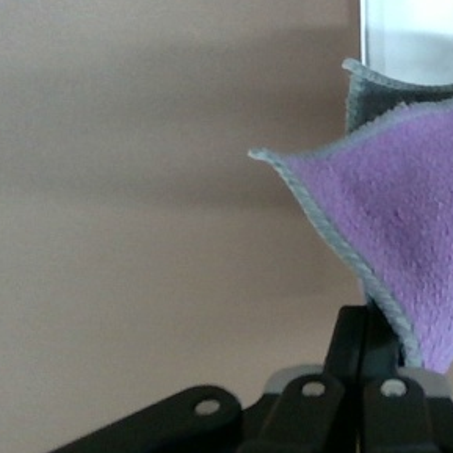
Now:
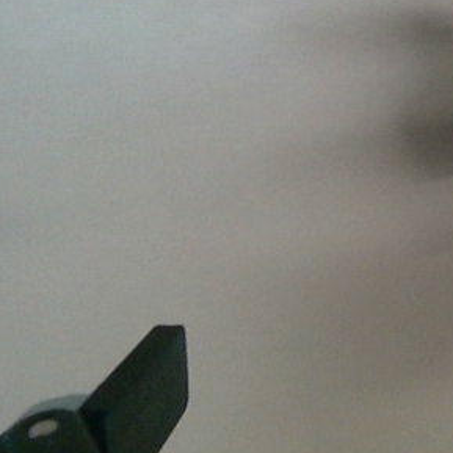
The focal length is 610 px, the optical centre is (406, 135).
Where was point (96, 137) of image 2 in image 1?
out of view
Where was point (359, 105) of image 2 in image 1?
[195, 107]
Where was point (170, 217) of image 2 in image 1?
out of view
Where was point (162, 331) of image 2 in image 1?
on the gripper
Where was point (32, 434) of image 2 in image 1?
on the gripper
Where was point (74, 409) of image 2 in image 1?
on the gripper
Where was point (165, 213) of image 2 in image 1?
out of view
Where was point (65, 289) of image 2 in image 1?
out of view
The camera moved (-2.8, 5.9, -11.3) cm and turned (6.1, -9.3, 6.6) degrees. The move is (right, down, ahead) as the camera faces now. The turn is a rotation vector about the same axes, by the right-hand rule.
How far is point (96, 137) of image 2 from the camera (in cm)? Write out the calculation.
Match in image 1: out of view, so can't triangulate
Estimated depth ~ 47.6 cm
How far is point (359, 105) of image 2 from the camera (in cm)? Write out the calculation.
Match in image 1: (195, 107)
Lens distortion: small
With the camera's turn undone = (195, 107) rotated by (-6.1, 9.3, -6.6) degrees = (302, 190)
Shift in y = 190 - 105 = 85 px
Pixels from centre = 190 - 135 = 55 px
Depth = (focal length * move down - pixels from centre * move ahead) / shift = (610 * 5.9 - 55 * (-11.3)) / 85 = (3599 - (-621.5)) / 85 = 4220.5 / 85 = 49.7 cm
